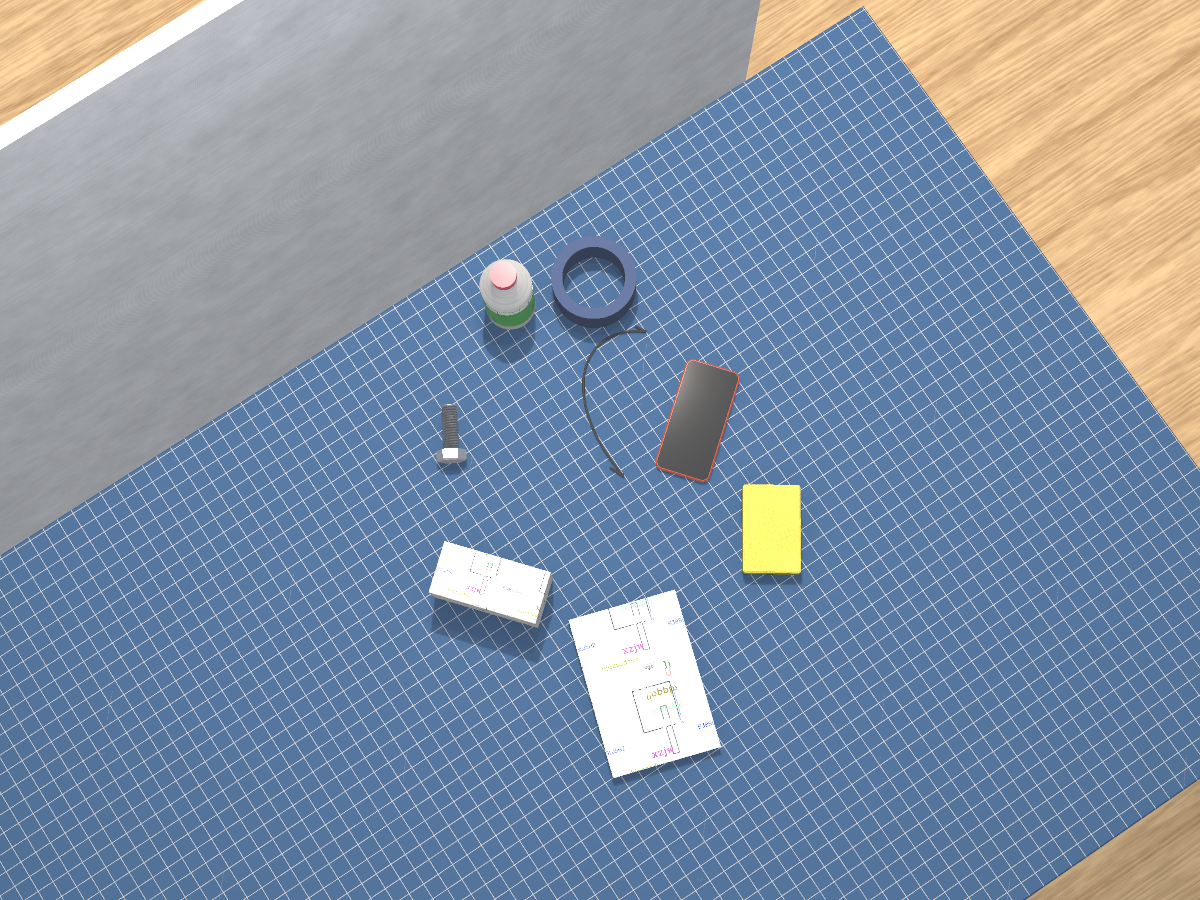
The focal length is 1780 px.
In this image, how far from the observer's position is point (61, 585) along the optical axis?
2134mm

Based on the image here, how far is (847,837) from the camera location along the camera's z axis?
2.076m

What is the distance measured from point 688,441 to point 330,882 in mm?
669

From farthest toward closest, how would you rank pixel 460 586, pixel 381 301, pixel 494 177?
pixel 381 301
pixel 494 177
pixel 460 586

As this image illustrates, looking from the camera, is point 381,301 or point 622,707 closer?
point 622,707

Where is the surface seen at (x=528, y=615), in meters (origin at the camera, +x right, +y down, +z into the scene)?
(-0.082, 0.191, 2.049)

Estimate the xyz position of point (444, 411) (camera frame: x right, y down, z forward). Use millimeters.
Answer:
(-187, -46, 2142)

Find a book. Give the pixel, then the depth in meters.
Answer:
[644, 683], 2.093 meters

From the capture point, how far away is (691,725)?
2084 mm

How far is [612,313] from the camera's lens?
213.3 cm

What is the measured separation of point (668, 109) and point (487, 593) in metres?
1.087

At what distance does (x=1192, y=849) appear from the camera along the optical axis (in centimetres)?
283.8

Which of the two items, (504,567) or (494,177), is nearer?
(504,567)

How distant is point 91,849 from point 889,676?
0.960 meters

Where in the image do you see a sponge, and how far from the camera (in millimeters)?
(771, 529), 2112 millimeters

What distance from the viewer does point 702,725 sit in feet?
6.837

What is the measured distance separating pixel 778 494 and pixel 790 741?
29.2cm

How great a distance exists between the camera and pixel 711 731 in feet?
6.833

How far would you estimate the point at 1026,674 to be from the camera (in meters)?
2.105
